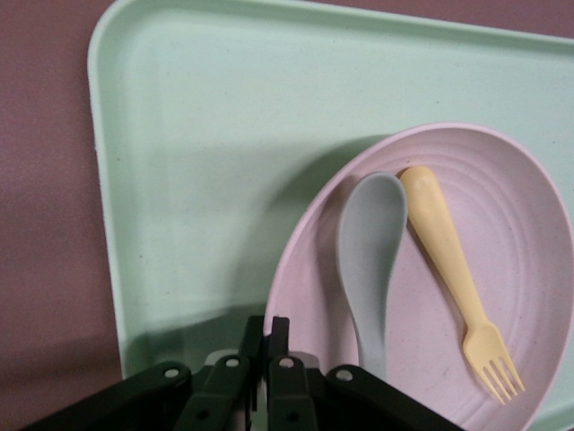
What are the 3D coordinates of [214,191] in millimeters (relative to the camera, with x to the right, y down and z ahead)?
(-33, -12, 151)

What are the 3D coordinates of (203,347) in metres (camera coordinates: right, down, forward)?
(-0.039, 0.058, 0.157)

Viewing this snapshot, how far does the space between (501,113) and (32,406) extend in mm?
279

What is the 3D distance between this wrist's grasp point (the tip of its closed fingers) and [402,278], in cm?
8.9

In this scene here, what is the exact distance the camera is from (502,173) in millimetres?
194

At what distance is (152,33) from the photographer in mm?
135

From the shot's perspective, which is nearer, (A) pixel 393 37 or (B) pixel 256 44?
(B) pixel 256 44

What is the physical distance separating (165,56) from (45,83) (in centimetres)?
4.5

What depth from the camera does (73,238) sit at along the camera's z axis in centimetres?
13.6

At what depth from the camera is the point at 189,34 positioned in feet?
0.459

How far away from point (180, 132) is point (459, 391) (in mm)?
235

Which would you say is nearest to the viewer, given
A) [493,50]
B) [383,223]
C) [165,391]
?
[165,391]

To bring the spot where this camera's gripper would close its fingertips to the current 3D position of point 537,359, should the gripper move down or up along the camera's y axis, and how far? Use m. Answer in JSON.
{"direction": "down", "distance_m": 0.030}

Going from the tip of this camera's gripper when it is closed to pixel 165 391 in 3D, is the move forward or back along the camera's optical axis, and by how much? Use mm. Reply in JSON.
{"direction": "back", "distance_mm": 60}

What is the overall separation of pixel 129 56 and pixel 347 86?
9.7cm

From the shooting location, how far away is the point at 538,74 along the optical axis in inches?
8.56

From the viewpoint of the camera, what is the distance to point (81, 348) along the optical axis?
0.141 meters

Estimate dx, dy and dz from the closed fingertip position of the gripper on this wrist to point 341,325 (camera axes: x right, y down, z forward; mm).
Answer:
(38, -5, 23)

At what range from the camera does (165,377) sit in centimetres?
10.9

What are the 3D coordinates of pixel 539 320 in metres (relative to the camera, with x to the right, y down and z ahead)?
(0.164, 0.066, 0.226)

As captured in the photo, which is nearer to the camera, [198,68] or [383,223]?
[198,68]

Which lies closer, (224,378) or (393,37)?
(224,378)

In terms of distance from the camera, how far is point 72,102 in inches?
5.16

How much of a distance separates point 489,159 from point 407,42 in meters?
0.076

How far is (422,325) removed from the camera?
0.214 m

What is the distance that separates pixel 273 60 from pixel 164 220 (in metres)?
0.085

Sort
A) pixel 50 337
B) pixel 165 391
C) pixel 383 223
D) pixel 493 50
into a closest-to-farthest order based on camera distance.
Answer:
pixel 165 391, pixel 50 337, pixel 383 223, pixel 493 50
